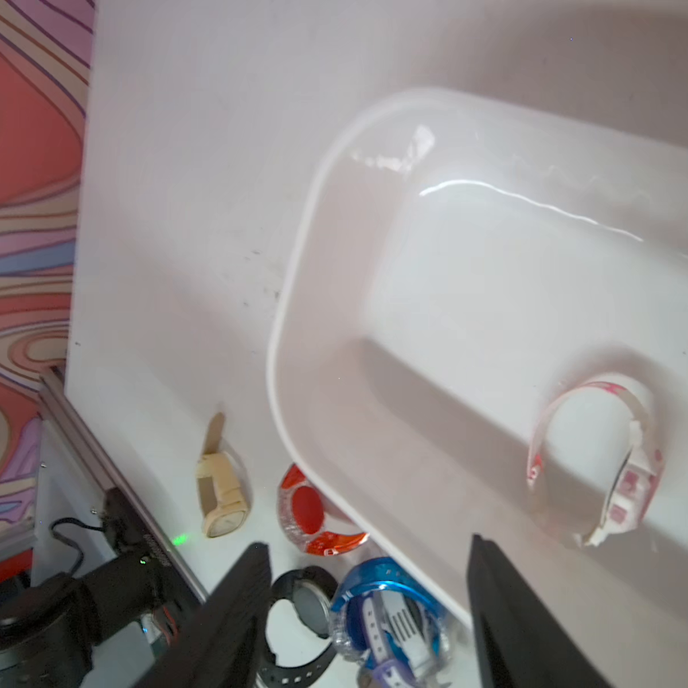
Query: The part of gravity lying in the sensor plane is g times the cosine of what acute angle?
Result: 52°
